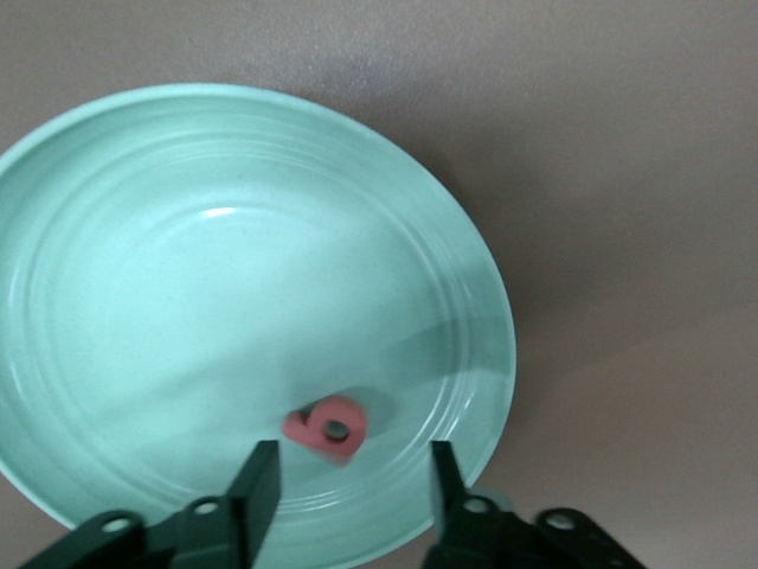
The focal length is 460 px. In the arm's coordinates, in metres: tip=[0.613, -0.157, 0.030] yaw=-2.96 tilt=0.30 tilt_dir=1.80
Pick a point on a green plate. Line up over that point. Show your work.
Green plate: at (474, 272)
Going straight down, the gripper lands at: (355, 423)
Offset right in the image ≈ 0.043 m
Offset up in the image ≈ 0.065 m
Image right, in the arm's axes = (cos(yaw), sin(yaw)) = (cos(-2.96), sin(-2.96)) = (-0.984, -0.181)
Image up, in the arm's axes = (-sin(yaw), cos(yaw)) = (0.181, -0.984)
Move = offset right × image right + offset up × image up = 0.043 × (-0.984, -0.181) + 0.065 × (0.181, -0.984) = (-0.031, -0.072) m
Goal = tip + move = (0.613, -0.157) + (-0.031, -0.072) = (0.582, -0.229) m
Distance to move = √((-0.031)² + (-0.072)²) = 0.078 m
Lined up before moving (within 0.02 m)? 0.078 ≥ 0.02, so no
